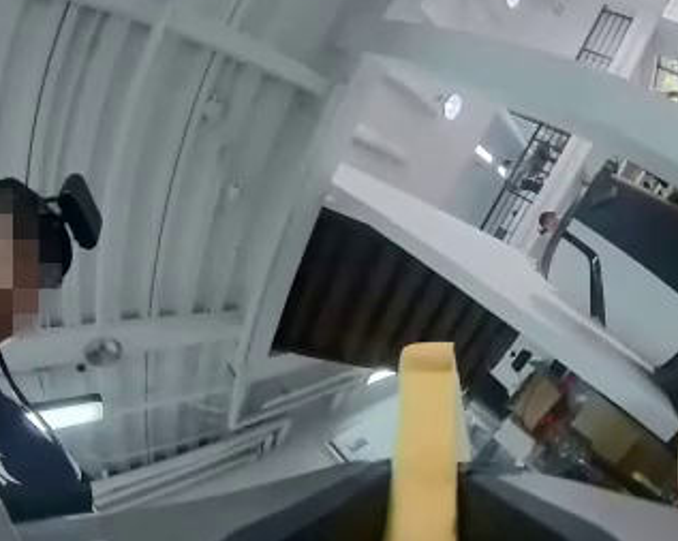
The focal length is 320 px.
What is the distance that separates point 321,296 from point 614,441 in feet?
6.820

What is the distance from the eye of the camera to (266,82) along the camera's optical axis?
1648mm

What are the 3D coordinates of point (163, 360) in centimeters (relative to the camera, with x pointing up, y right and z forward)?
(-58.8, -123.1, 216.5)

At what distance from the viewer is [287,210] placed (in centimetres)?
189.9

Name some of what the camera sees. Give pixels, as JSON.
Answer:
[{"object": "bread", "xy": [422, 488]}]

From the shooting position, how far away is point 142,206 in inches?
63.48

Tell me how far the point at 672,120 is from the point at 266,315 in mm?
2331

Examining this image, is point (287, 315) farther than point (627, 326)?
Yes

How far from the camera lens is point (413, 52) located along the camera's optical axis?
132.2cm

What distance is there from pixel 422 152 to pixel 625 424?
5.900 m

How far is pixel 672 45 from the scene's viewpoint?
366.8cm

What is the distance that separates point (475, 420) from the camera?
6.760 ft

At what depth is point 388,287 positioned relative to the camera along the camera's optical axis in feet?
8.450

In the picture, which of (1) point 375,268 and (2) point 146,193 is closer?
(2) point 146,193

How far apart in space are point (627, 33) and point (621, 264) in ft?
24.392

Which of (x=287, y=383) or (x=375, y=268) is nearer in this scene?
(x=375, y=268)

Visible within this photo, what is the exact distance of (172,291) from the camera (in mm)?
1967

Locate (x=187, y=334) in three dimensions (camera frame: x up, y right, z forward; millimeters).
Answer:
(-380, -955, 1997)
